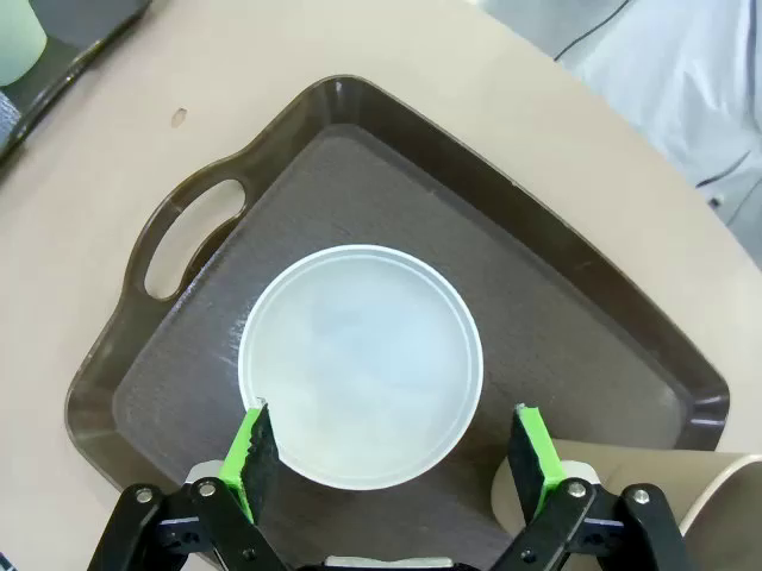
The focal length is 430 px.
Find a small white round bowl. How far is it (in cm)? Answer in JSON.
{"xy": [357, 357], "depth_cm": 22.7}
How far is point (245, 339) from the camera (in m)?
0.187
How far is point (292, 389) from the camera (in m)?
0.209
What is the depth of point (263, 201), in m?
0.253
